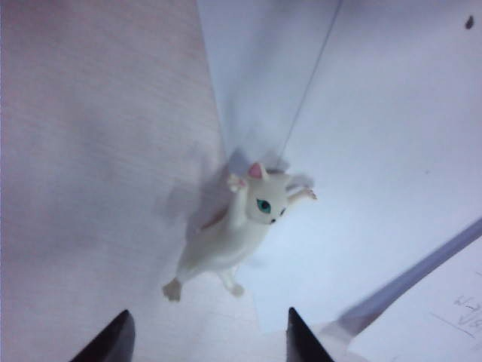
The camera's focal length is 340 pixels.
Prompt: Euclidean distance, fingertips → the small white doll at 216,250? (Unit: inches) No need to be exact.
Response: roughly 1 in

